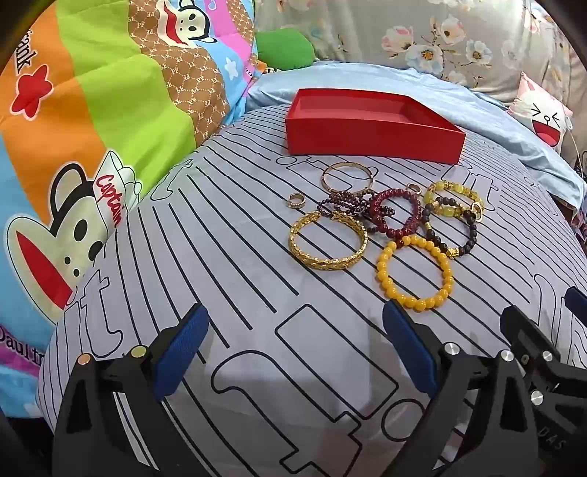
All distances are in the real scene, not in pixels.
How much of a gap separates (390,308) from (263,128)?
34.6 centimetres

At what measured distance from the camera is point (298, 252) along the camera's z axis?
15.9 centimetres

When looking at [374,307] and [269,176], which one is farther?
[269,176]

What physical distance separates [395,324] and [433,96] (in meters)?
0.71

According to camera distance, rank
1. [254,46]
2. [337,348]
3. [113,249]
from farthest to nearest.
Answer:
[254,46]
[113,249]
[337,348]

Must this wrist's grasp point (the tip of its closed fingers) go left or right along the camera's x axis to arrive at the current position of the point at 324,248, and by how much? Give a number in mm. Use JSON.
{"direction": "right", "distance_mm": 24}

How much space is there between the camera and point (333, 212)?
0.19 metres

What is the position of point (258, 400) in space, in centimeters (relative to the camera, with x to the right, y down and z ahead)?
(-1.9, 8.6, 9.7)

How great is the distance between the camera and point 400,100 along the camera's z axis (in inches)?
14.91

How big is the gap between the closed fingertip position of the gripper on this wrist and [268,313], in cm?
2.0

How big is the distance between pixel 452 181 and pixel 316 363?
0.26 metres

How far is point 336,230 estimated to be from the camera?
0.592ft

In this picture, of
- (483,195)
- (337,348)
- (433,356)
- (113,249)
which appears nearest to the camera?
(433,356)

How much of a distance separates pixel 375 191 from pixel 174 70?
0.39 meters

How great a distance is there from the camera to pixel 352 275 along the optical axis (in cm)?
15.0

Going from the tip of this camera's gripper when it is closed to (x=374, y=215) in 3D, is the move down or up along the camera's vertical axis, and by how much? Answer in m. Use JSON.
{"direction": "up", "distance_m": 0.052}

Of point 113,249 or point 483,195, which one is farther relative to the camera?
point 483,195

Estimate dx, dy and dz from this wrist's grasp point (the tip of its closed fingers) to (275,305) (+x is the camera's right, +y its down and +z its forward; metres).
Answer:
(-0.011, 0.008, 0.008)

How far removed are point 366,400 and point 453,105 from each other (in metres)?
0.70

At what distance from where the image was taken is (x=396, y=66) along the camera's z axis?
2.826ft

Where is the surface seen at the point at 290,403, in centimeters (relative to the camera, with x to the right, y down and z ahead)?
(-0.2, 8.6, 9.6)

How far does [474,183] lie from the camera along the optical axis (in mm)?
218

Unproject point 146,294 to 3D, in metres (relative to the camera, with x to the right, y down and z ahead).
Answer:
(-0.114, 0.043, 0.145)

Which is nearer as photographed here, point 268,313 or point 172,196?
point 268,313

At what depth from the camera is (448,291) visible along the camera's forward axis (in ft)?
0.42

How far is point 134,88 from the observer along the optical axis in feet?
0.71

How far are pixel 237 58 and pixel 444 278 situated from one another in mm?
618
